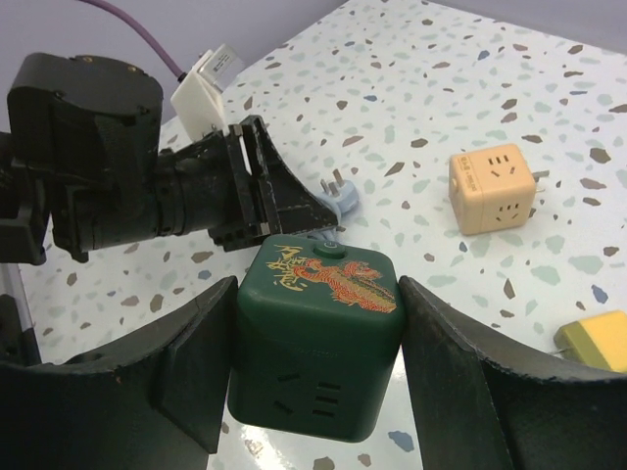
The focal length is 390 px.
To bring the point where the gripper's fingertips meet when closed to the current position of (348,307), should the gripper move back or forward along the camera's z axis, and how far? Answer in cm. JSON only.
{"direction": "back", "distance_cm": 3.1}

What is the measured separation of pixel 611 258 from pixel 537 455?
32.5cm

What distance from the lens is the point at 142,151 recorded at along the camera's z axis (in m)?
0.220

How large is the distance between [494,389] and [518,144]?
397mm

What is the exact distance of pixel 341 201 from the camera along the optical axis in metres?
0.390

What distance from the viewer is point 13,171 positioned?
0.206m

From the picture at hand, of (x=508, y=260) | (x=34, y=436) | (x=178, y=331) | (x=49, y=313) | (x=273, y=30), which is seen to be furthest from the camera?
(x=273, y=30)

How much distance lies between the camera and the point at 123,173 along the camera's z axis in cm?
22.1

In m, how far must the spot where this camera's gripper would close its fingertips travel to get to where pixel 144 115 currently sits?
0.137

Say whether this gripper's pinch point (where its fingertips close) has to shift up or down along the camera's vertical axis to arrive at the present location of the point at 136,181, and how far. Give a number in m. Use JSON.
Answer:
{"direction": "up", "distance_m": 0.054}

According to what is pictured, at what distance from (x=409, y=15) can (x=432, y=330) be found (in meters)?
0.624

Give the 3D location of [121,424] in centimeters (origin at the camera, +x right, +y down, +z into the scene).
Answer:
(-3.3, 3.0, 6.3)

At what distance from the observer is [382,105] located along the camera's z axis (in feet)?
1.599

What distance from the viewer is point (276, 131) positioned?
511mm

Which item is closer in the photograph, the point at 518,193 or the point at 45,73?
the point at 45,73

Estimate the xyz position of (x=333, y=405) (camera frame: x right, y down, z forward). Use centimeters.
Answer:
(0.4, 5.5, 12.7)

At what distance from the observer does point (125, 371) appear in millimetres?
65

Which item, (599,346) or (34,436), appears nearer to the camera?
(34,436)

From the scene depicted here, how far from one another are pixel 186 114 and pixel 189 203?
3.28 inches

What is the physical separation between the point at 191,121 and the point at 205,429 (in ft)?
0.855

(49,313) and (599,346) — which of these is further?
(49,313)

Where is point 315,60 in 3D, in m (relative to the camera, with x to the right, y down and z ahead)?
(-0.008, -0.275, 0.584)

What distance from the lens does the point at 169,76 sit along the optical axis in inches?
23.75

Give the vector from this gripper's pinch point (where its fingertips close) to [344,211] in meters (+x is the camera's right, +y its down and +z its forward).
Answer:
(0.025, -0.049, 0.247)

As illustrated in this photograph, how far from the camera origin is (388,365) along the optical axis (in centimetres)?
12.3

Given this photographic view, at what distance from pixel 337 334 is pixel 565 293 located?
267 mm

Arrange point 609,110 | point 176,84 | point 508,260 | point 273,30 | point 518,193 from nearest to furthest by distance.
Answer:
point 518,193, point 508,260, point 609,110, point 176,84, point 273,30
